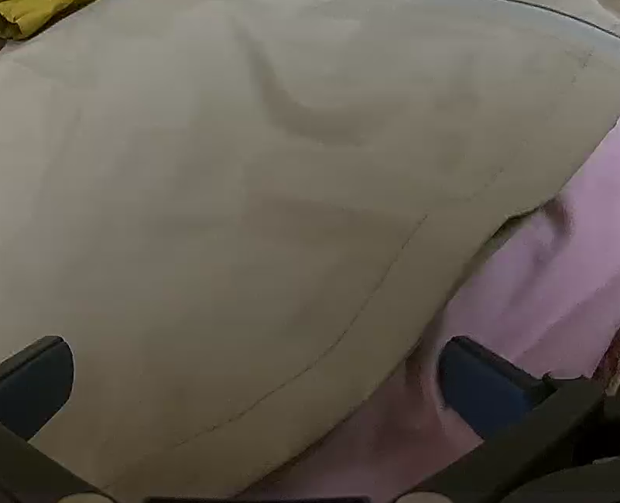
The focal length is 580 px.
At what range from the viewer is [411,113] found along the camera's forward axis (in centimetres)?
21.8

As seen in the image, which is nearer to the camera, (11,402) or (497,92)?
(11,402)

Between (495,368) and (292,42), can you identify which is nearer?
(495,368)

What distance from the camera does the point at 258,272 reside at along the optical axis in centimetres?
19.1

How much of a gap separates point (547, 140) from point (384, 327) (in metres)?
0.09

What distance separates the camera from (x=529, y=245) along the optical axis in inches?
7.10

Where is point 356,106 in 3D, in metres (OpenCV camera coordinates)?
(0.019, -0.058, 0.230)

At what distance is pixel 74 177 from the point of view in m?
0.23

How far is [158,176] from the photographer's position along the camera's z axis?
228 mm

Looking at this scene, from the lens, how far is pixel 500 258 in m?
0.18

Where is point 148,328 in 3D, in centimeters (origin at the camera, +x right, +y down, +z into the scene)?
(-5.4, 2.7, 19.1)

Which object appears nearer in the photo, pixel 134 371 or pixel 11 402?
pixel 11 402

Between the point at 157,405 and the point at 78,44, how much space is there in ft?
0.67

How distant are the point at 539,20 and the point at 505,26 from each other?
0.054ft

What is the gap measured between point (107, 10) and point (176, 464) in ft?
0.82

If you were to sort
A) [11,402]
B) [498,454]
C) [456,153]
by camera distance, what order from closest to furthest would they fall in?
[498,454], [11,402], [456,153]

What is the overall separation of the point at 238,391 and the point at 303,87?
137 millimetres

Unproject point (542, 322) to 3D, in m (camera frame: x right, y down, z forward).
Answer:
(0.072, 0.023, 0.170)

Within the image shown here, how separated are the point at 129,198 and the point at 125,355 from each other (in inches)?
2.73

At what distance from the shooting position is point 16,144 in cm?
24.3

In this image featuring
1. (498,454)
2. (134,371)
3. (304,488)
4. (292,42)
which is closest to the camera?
(498,454)

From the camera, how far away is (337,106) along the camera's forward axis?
0.23 meters

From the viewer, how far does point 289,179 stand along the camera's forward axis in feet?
0.71
